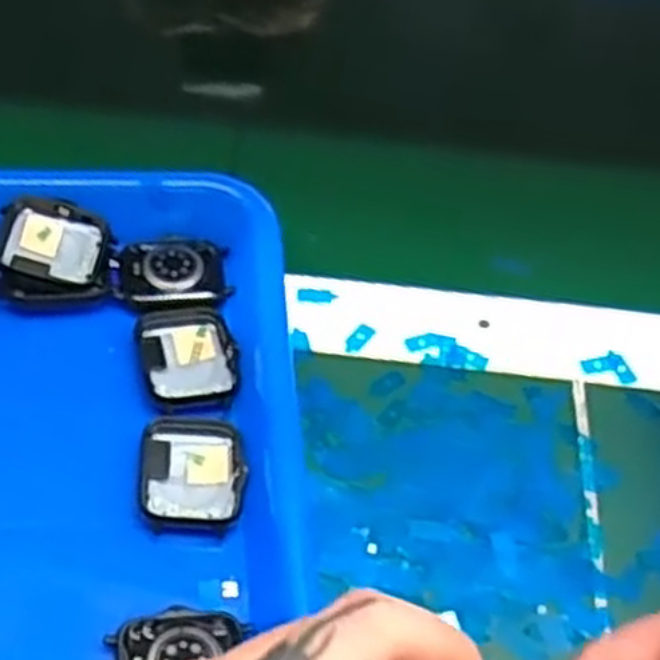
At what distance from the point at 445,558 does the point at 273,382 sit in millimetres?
90

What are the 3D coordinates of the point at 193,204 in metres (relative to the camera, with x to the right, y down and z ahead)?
(-0.058, -0.052, 0.421)

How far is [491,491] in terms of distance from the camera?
1.249ft

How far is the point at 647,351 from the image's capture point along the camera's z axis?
43.7cm

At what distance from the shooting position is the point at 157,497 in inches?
13.69

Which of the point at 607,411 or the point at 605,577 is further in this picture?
the point at 607,411

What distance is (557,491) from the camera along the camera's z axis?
38.6 centimetres

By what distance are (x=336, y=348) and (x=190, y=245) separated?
7.4 centimetres

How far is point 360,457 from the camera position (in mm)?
381

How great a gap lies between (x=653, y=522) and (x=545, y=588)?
0.182 ft

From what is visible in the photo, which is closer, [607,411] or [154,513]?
[154,513]

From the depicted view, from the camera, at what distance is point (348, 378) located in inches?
15.97

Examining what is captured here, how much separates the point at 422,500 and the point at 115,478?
0.375ft

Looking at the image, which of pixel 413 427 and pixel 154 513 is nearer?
pixel 154 513

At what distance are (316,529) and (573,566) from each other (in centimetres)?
9.4

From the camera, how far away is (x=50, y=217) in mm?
408

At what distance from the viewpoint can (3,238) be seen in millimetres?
397

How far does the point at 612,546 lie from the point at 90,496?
0.633 feet

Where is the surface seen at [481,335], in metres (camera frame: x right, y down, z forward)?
(0.062, 0.004, 0.429)

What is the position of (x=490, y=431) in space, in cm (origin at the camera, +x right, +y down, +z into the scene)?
(6.2, 4.1, 39.7)

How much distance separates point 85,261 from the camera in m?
0.41
